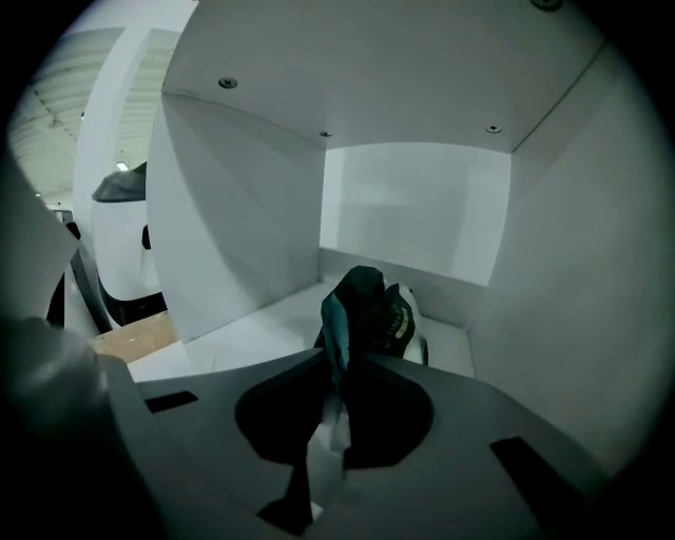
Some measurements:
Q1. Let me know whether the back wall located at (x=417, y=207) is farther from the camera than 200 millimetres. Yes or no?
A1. yes

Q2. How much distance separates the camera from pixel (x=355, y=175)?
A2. 294 millimetres

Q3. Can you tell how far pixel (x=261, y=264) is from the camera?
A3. 181 millimetres

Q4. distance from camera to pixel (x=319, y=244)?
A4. 264 millimetres

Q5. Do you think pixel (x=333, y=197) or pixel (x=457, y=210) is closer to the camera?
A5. pixel (x=457, y=210)

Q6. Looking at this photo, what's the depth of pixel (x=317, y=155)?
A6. 210 millimetres

